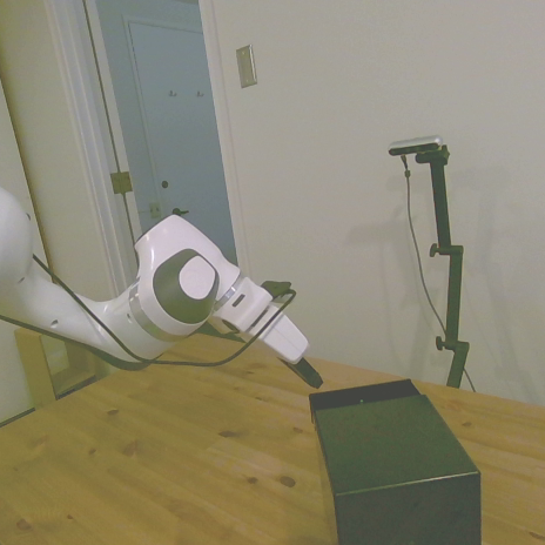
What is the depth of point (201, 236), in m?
0.63
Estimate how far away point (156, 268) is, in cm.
55.1
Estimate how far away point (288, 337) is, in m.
0.60
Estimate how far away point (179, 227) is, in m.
0.61
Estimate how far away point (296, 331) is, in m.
0.61
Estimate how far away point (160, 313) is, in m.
0.53
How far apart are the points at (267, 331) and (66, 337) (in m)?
0.25
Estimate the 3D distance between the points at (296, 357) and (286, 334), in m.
0.04
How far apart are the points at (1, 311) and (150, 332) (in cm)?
15.8
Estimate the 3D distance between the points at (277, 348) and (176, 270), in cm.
16.4
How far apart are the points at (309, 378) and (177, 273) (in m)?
0.29
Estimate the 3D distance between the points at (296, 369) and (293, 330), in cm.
11.6
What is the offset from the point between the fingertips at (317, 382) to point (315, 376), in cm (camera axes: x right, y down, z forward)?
-0.5, -1.2, -1.3
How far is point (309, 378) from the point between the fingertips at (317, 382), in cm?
2.4
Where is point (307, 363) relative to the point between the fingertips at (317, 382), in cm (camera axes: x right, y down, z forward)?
-1.9, -3.4, -2.3
